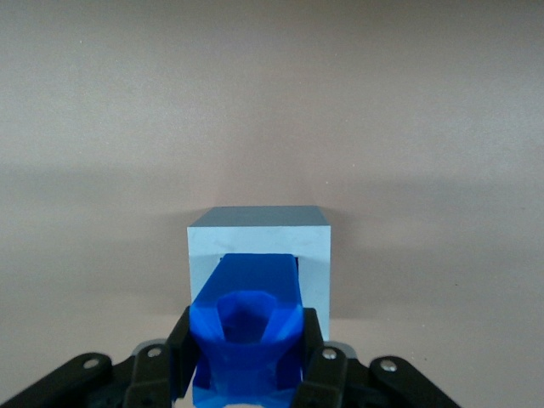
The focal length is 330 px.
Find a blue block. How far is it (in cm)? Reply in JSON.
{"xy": [246, 314], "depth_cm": 14.3}
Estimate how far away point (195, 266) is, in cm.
20.7
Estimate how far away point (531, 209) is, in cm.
28.0
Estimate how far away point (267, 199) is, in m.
0.28
